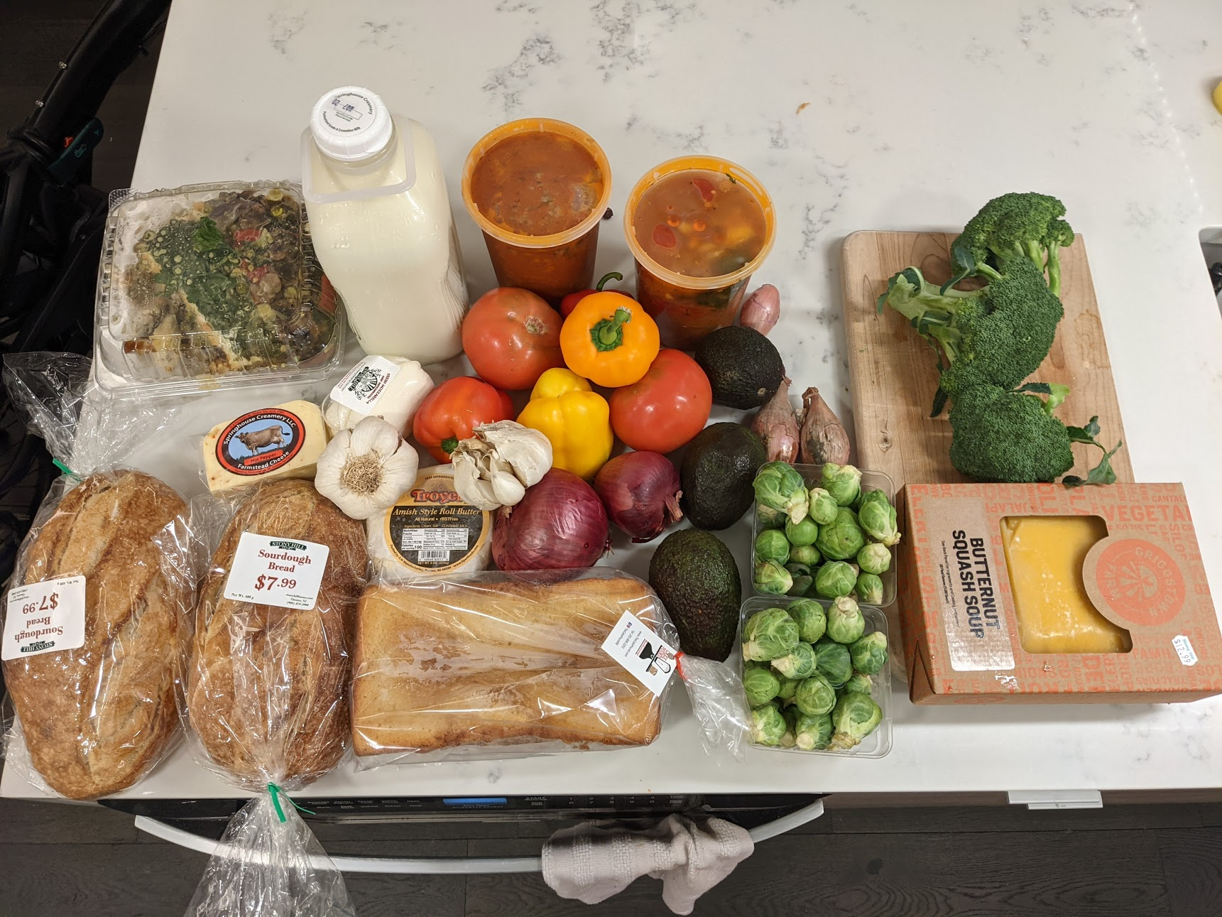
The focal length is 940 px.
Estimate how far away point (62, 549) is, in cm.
67.6
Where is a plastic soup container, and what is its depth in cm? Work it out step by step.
Pixel: (696, 243)
Opposite edges: (679, 349), (709, 158)
Size in pixels = √((709 − 679)² + (349 − 158)²) = 193 px
Actual size ≈ 15.3 cm
Depth = focal length × actual size / size in pixels = 940 × 15.3 / 193 = 74.5 cm
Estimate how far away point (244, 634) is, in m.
0.658
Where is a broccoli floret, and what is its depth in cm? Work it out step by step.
Pixel: (1007, 437)
Opposite edges: (951, 416), (1072, 460)
Size in pixels = √((1072 − 951)² + (460 − 416)²) = 129 px
Actual size ≈ 10.0 cm
Depth = focal length × actual size / size in pixels = 940 × 10.0 / 129 = 72.9 cm
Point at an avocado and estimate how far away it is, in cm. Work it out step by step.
Pixel: (698, 591)
Opposite edges: (681, 530), (718, 662)
Size in pixels = √((718 − 681)² + (662 − 530)²) = 137 px
Actual size ≈ 10.3 cm
Depth = focal length × actual size / size in pixels = 940 × 10.3 / 137 = 70.7 cm
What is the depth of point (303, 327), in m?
0.794
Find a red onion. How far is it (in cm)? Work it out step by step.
Pixel: (552, 526)
Opposite edges: (493, 550), (601, 506)
Size in pixels = √((601 − 493)² + (550 − 506)²) = 117 px
Actual size ≈ 8.8 cm
Depth = focal length × actual size / size in pixels = 940 × 8.8 / 117 = 70.7 cm
